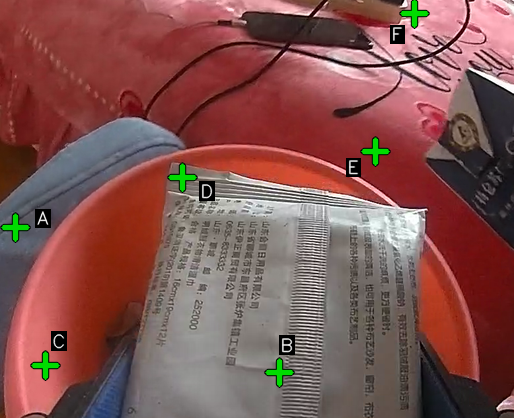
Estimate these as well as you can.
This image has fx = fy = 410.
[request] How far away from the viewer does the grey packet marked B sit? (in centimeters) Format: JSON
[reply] {"value_cm": 9.5}
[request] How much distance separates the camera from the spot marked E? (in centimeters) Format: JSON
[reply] {"value_cm": 29.4}
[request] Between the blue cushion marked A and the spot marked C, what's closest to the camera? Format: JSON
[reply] {"value": "spot marked C"}
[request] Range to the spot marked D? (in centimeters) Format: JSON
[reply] {"value_cm": 15.4}
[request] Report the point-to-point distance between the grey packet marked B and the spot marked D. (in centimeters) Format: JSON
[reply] {"value_cm": 8.6}
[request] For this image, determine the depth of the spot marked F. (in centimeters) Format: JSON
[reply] {"value_cm": 52.6}
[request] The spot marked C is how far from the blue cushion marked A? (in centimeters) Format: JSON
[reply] {"value_cm": 10.2}
